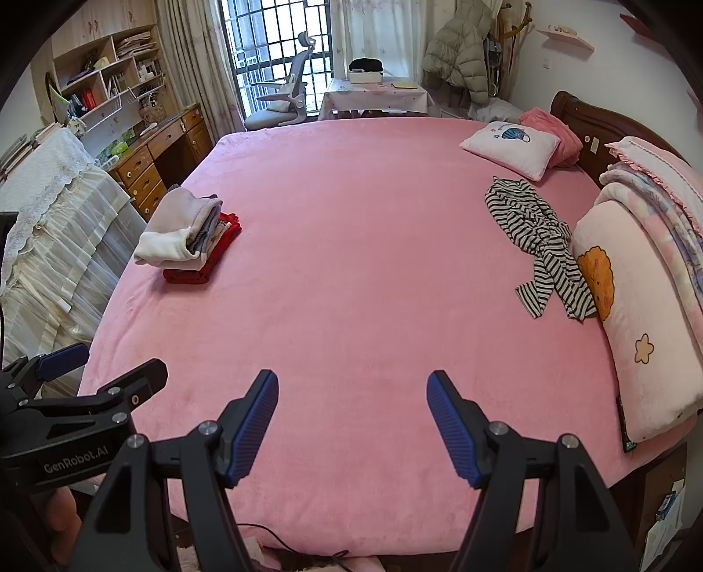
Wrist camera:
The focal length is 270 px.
- distant one of pixel (x=561, y=342), the striped garment seen at (x=541, y=247): the striped garment seen at (x=541, y=247)
- depth at pixel (x=293, y=262): 26.0 inches
- which nearer pixel (x=364, y=187) or pixel (x=139, y=339): pixel (x=139, y=339)
- est. distance pixel (x=364, y=187) to the striped garment seen at (x=541, y=247): 23.2 inches
